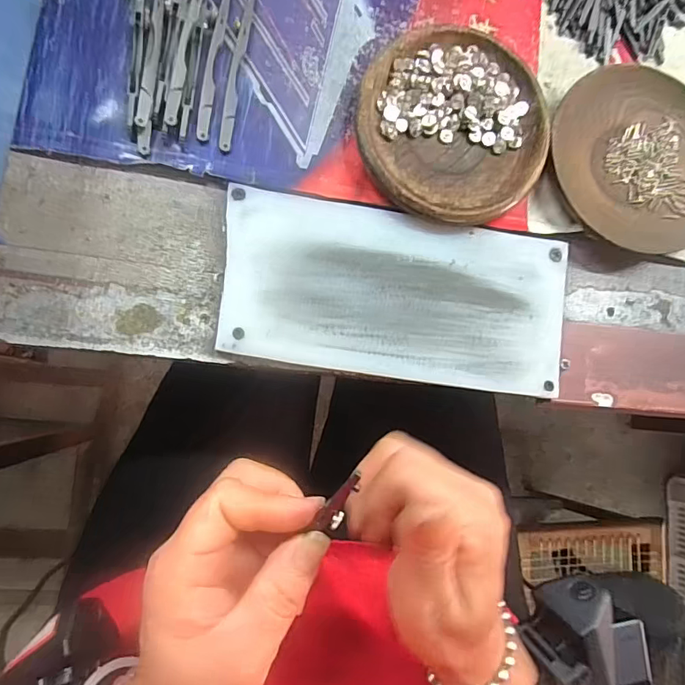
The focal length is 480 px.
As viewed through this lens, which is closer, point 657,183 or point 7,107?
point 7,107

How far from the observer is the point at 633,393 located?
302 millimetres

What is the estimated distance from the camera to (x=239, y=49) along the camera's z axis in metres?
0.280

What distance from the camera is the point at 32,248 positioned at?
24.3 centimetres

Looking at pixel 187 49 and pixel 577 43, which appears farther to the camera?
pixel 577 43

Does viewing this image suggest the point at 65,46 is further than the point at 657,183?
No

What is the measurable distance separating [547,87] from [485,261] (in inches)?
4.95

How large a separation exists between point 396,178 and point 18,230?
204 millimetres

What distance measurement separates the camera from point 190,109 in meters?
0.264

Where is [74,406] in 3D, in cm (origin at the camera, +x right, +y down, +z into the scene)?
(-48.0, 11.5, 80.9)

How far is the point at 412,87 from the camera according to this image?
0.935 feet

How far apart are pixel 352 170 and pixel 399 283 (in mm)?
71

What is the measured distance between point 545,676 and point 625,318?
0.210m

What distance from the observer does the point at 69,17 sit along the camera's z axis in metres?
0.264

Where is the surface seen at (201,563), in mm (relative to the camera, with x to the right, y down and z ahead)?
(-57, 89, 181)

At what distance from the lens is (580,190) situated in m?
0.307

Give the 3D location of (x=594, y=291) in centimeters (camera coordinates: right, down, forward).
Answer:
(15.4, -3.0, 31.1)

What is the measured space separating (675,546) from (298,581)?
1134mm

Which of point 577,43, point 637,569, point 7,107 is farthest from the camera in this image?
point 637,569

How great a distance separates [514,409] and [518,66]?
75.5 cm

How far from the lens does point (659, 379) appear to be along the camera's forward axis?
1.014ft

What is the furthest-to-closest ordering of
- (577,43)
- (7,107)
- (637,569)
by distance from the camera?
(637,569)
(577,43)
(7,107)

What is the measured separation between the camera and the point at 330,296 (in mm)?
263
